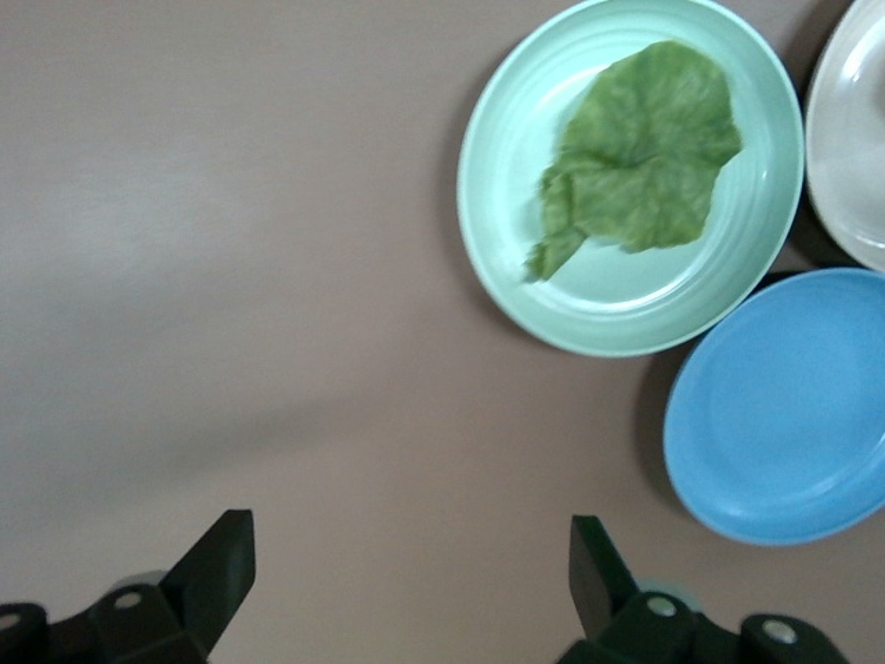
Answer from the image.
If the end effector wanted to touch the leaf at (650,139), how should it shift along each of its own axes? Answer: Right by 126 mm / up by 163 mm / forward by 156 mm.
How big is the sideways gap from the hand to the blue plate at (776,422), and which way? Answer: Right by 244 mm.
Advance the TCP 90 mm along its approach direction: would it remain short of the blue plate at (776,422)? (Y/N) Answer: Y.
